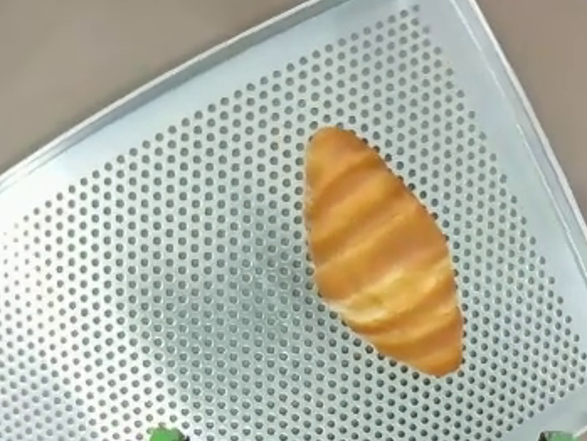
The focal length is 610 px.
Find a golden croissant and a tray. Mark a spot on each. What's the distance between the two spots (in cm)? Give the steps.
Golden croissant: pixel (379, 249), depth ≈ 29.5 cm
Tray: pixel (116, 292), depth ≈ 31.9 cm
Offset across the image ≈ 14.6 cm
Depth offset = 31.9 - 29.5 = 2.4 cm
Total distance = √(offset across the image² + depth offset²) = √(14.6² + 2.4²) = 14.8 cm
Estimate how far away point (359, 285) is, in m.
0.30
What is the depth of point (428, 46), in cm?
33.4
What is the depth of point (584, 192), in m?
0.36
